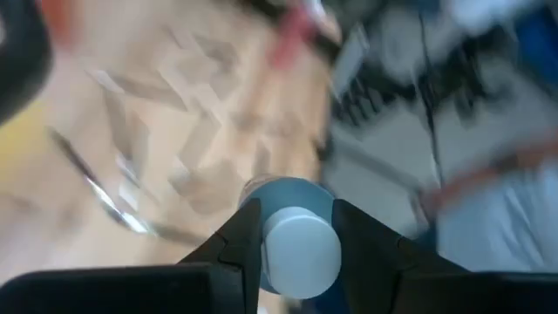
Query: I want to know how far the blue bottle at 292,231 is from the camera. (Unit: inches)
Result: 3.5 inches
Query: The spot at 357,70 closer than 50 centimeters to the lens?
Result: no
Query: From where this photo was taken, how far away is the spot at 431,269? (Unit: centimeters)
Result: 5.9 centimeters
